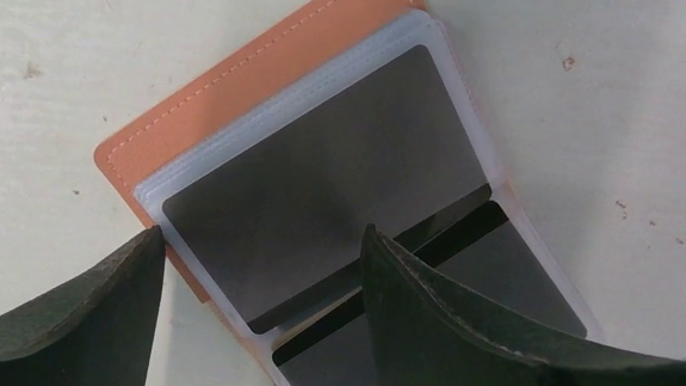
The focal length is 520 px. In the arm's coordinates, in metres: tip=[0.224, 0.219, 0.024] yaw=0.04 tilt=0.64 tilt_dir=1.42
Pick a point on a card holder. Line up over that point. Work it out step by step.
Card holder: pixel (316, 142)
Going straight down, the gripper lands at: (261, 240)
Offset right in the picture: about 0.015 m
Offset up in the picture: about 0.028 m
Picture right, in the arm's axes = (cos(yaw), sin(yaw)) = (cos(0.04), sin(0.04)) = (0.999, 0.040)
Picture up, in the arm's axes = (-sin(yaw), cos(yaw)) = (-0.040, 0.999)
Move = offset right * picture right + offset up * picture up = 0.015 * (0.999, 0.040) + 0.028 * (-0.040, 0.999) = (0.014, 0.029) m
Target = tip + move = (0.224, 0.219) + (0.014, 0.029) = (0.238, 0.248) m
Length of the move = sqrt(0.014^2 + 0.029^2) = 0.032 m
Lined up already (within 0.02 m)? 0.032 >= 0.02, so no
